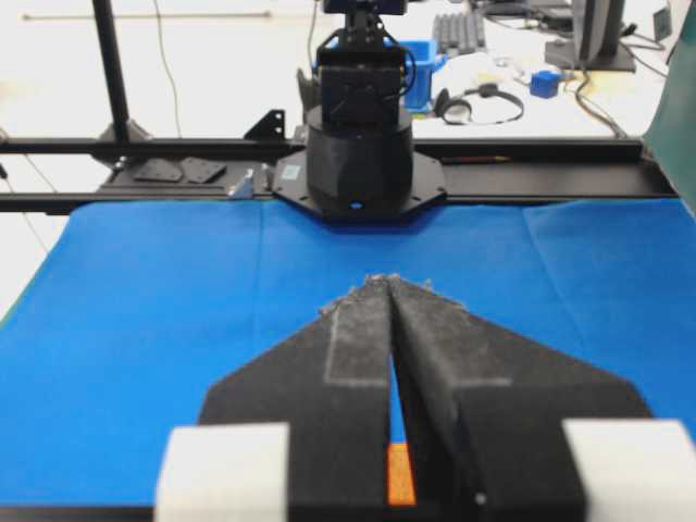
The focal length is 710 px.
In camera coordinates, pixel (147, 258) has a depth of 27.5 in.
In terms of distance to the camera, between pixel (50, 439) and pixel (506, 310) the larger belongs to pixel (506, 310).
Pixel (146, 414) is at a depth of 20.4 in.
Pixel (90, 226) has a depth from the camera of 29.5 in.
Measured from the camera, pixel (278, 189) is 30.4 in away.
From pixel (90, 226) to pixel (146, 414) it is 12.0 in.
